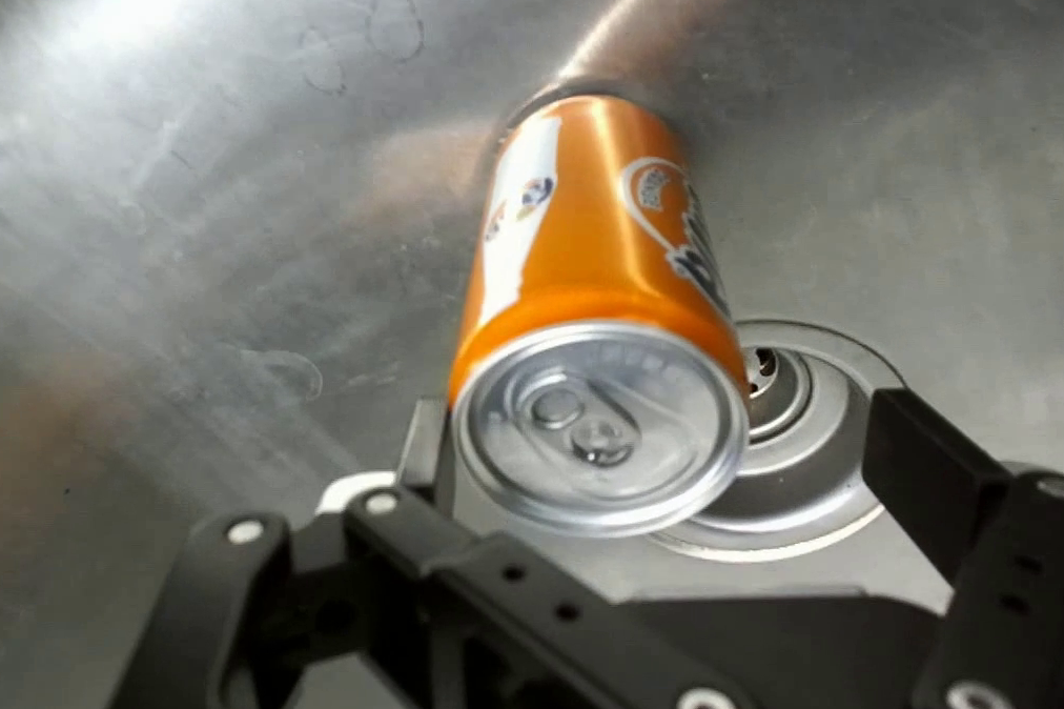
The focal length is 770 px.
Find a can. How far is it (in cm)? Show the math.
Location: (598, 371)
Endpoints: (463, 322), (728, 309)
Size in the image = sqrt((728 - 463)^2 + (322 - 309)^2) = 265 px
True size ≈ 5.0 cm
Distance from the camera = focal length * true size / size in the image = 770 * 5.0 / 265 = 14.5 cm
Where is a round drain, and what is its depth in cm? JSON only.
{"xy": [799, 503], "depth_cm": 30.4}
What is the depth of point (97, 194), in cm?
23.3
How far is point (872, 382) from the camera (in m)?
0.258
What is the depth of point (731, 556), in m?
0.312
